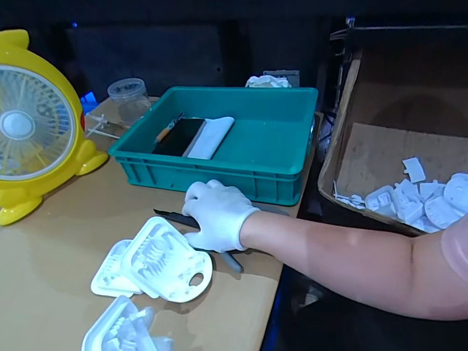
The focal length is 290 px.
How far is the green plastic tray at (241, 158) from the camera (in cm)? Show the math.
Edges: (108, 150), (302, 176)
Physical size ~ 38.6 cm
Size in pixels = sqrt((302 - 108)**2 + (176 - 150)**2) = 196 px
Distance = focal length * physical size / size in pixels = 290 * 38.6 / 196 = 57.1 cm
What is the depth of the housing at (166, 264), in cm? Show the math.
Edges: (133, 238), (201, 293)
Physical size ~ 11.2 cm
Size in pixels = sqrt((201 - 133)**2 + (293 - 238)**2) = 87 px
Distance = focal length * physical size / size in pixels = 290 * 11.2 / 87 = 37.3 cm
